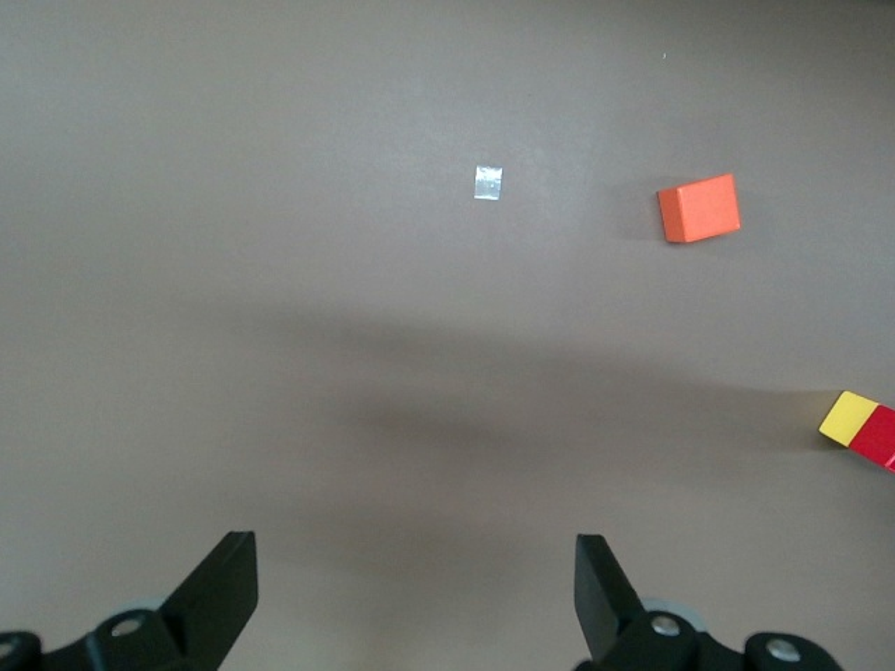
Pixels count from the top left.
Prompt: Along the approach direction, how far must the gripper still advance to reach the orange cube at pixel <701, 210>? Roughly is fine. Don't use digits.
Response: Three hundred twenty-four millimetres

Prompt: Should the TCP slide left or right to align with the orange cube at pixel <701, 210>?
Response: Right

